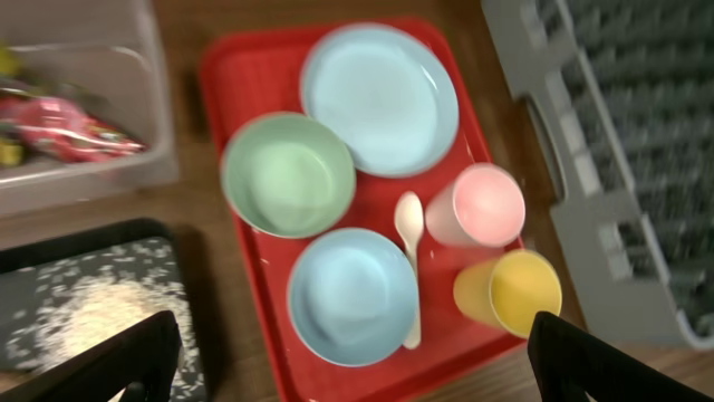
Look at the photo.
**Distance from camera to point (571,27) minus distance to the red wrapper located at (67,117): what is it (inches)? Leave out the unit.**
3.6

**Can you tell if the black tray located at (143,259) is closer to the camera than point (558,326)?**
No

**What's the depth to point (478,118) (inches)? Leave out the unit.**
18.2

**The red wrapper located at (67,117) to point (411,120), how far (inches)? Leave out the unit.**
13.2

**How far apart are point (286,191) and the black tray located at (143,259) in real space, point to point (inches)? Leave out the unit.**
5.7

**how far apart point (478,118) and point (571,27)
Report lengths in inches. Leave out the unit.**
5.4

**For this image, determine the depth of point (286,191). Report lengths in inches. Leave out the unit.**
14.7

